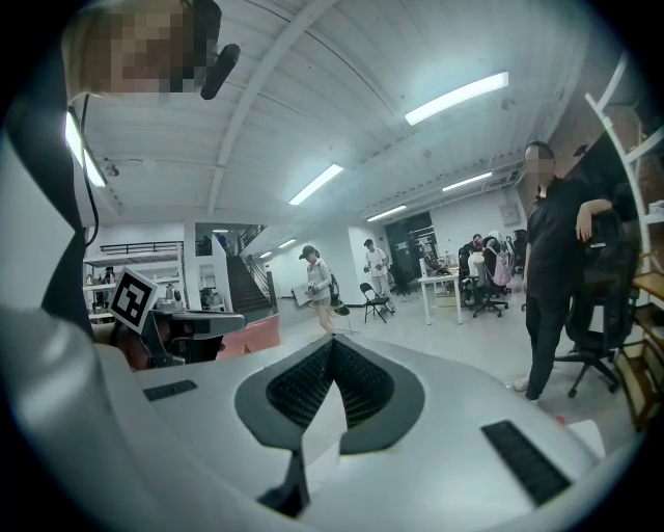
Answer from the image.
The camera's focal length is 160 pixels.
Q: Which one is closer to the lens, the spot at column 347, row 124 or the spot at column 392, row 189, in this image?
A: The spot at column 347, row 124.
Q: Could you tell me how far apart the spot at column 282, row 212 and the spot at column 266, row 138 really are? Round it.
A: 230 cm.
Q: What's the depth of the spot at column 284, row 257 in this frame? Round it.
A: 564 cm.
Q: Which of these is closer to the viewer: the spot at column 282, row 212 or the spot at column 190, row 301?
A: The spot at column 190, row 301.
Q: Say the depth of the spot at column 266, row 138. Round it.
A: 159 cm.
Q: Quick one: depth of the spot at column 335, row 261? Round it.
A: 482 cm.
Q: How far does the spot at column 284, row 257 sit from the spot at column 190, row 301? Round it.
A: 357 cm.
